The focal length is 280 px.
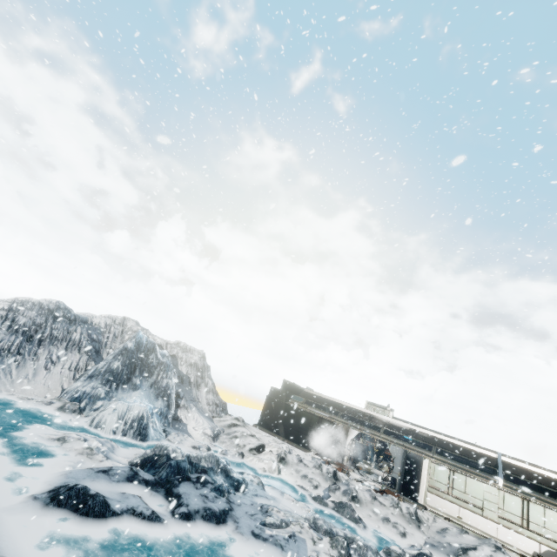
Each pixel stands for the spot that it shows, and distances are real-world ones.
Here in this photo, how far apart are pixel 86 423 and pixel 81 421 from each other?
42cm

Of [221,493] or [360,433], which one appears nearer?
[221,493]

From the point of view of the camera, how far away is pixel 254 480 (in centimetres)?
1416

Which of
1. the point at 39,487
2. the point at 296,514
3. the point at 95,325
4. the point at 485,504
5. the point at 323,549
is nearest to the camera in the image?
the point at 39,487

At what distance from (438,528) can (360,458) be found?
42.2ft

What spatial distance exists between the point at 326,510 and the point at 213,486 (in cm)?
739

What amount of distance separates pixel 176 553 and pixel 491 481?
1918cm

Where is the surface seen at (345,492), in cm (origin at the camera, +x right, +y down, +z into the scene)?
(396, 1272, 1658)

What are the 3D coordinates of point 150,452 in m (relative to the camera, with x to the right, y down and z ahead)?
(-5.34, 7.23, 11.59)

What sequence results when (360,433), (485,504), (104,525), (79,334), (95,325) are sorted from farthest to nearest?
(360,433), (95,325), (79,334), (485,504), (104,525)

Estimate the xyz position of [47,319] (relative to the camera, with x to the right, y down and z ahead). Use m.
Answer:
(-15.62, 2.79, 18.83)

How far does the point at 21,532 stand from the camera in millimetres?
6539

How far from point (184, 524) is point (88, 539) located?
9.25ft

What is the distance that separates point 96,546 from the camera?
23.2 feet

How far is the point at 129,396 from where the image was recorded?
18.0 metres

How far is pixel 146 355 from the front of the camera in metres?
22.0

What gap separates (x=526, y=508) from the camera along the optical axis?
1580 centimetres

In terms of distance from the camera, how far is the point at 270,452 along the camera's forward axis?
18.9 metres

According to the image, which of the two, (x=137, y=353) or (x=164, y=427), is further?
(x=137, y=353)

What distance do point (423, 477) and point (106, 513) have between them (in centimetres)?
1949

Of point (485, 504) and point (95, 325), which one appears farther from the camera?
point (95, 325)

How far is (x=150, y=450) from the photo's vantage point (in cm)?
1164

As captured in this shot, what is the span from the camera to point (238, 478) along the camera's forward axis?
515 inches
